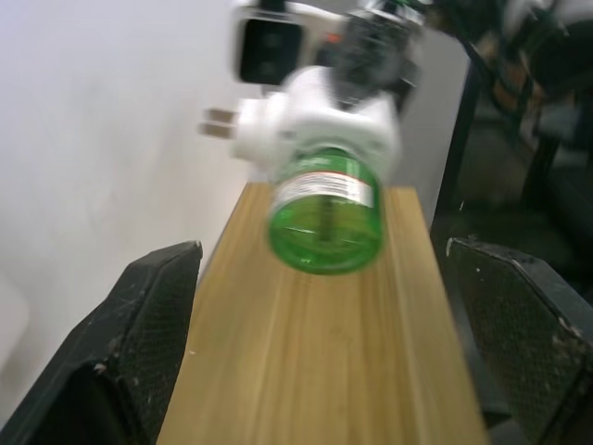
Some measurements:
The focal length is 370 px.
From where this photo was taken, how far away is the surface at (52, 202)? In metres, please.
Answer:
Around 0.24 m.
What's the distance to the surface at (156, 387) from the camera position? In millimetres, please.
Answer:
I'd estimate 70 mm.
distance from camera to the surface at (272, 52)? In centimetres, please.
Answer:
Roughly 24 cm from the viewpoint.
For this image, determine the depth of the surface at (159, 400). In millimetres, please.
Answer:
About 72 mm.
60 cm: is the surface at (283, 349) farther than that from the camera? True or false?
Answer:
False.
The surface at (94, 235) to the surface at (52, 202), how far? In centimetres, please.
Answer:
roughly 4 cm
